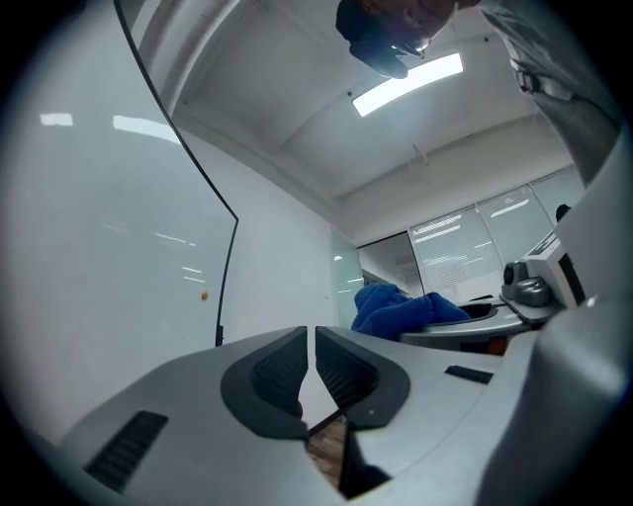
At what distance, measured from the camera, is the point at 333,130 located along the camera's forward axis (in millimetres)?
1733

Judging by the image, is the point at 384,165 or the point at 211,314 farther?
the point at 384,165

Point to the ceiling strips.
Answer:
[408, 81]

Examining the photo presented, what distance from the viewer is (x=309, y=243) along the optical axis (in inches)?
66.28

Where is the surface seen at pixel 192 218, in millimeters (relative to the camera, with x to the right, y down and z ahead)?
(-471, -134, 473)

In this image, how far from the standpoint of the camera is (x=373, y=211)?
2.602m

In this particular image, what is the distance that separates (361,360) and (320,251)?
1763mm

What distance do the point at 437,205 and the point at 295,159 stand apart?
2361mm

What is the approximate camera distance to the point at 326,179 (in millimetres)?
2570

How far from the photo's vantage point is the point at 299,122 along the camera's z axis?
4.943ft

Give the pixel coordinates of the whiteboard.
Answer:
(120, 198)

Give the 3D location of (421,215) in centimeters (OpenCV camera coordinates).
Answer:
(168.4, -59.3, 201.4)

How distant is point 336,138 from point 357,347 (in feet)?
8.183

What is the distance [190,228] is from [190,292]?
0.237m

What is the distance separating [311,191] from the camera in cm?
235.4

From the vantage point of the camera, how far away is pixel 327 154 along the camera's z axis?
6.904ft

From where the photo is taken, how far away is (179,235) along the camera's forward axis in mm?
414

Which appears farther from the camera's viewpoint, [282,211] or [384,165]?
[384,165]

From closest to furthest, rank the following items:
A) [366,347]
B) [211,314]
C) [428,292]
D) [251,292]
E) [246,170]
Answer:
[366,347] → [211,314] → [251,292] → [246,170] → [428,292]
